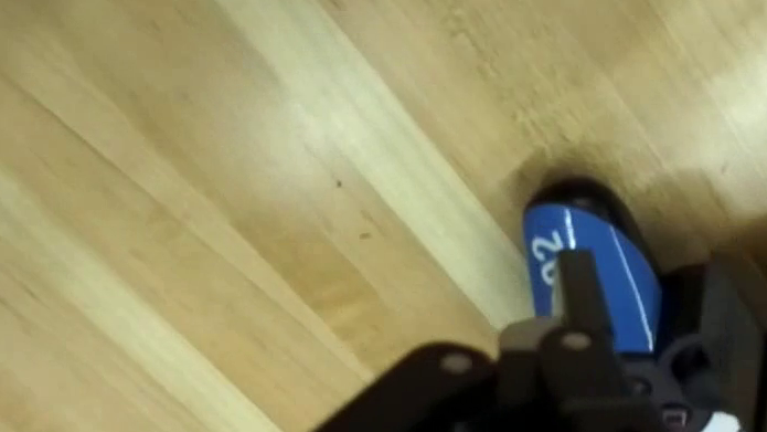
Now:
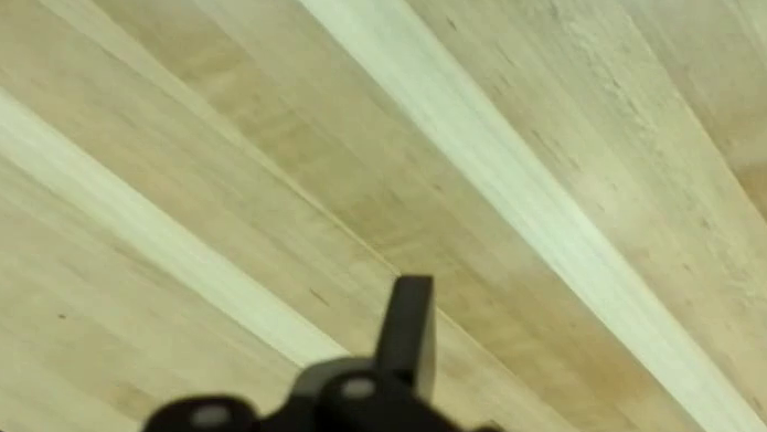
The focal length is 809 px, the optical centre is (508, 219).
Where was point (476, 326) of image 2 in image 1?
out of view
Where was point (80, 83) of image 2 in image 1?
[223, 308]
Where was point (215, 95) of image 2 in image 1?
[339, 324]
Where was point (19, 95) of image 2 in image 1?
[168, 317]
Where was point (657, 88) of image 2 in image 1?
hidden
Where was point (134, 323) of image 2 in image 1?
out of view
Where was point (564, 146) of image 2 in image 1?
hidden
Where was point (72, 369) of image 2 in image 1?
out of view
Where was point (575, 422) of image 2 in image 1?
out of view
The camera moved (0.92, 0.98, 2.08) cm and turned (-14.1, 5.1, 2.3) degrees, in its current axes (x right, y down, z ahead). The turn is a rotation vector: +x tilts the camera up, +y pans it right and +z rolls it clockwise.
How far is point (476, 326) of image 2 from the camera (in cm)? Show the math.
Same point in image 1: out of view, so can't triangulate
Estimated depth ≈ 35.0 cm
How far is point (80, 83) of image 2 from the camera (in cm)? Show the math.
Same point in image 1: (223, 308)
Lens distortion: small
Without the rotation = (223, 308) rotated by (14.1, -5.1, -2.3) degrees = (138, 121)
Disparity in x = 138 - 80 = 58 px
Pixels from centre = 138 - 508 = -370 px
Depth = (focal length * move right - pixels from centre * move ahead) / disparity = (809 * 0.92 - (-370) * 2.08) / 58 = (744.28 - (-769.6)) / 58 = 1513.88 / 58 = 26.1 cm
